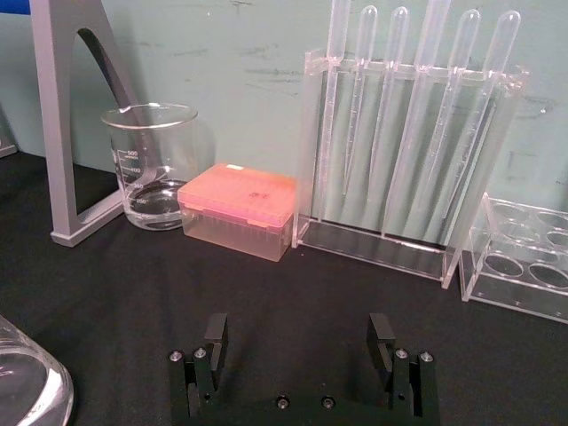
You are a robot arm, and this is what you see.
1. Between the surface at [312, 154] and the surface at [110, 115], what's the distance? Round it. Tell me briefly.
About 8 inches, straight-line.
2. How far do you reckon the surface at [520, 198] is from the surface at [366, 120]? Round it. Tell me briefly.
Looks like 6 inches.
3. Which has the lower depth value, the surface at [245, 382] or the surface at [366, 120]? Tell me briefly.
I'd say the surface at [245, 382].
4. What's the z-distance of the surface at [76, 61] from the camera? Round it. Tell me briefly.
17 inches, roughly.
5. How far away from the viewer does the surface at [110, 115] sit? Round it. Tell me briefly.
The camera is 14 inches from the surface at [110, 115].
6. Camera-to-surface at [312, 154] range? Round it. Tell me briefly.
Estimated at 15 inches.
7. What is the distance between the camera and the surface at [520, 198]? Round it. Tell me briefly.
Roughly 13 inches.
